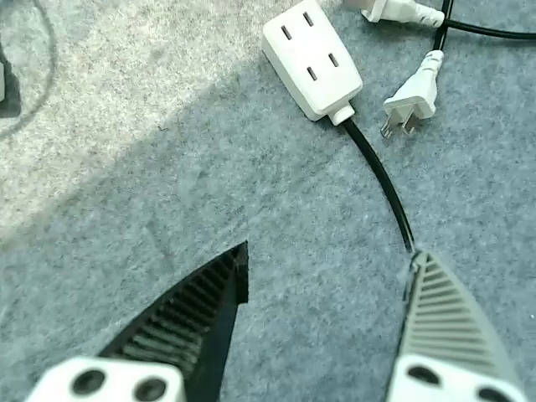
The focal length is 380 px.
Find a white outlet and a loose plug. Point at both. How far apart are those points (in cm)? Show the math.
White outlet: pixel (312, 59), depth ≈ 17.4 cm
Loose plug: pixel (409, 101), depth ≈ 18.7 cm
Gap in the image plane ≈ 5.2 cm
Depth gap = 18.7 - 17.4 = 1.3 cm
Distance = √(gap in the image plane² + depth gap²) = √(5.2² + 1.3²) = 5.4 cm
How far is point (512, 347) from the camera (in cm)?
19.2
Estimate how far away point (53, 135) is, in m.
0.185
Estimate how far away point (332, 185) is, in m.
0.191
